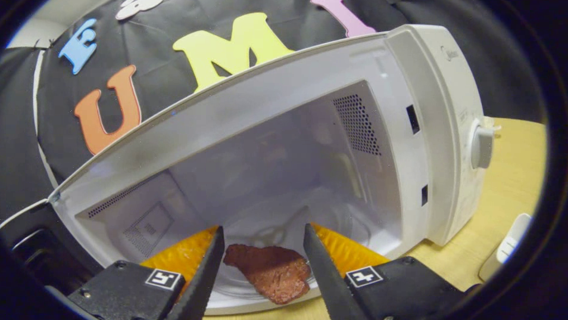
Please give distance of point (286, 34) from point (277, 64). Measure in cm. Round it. 64 centimetres.
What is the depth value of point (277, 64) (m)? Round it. 0.09 metres.
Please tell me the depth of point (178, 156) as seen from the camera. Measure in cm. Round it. 9 centimetres.
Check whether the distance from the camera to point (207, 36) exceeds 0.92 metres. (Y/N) N.
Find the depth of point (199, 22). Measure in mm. 475 millimetres.
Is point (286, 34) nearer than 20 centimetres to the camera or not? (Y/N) N.
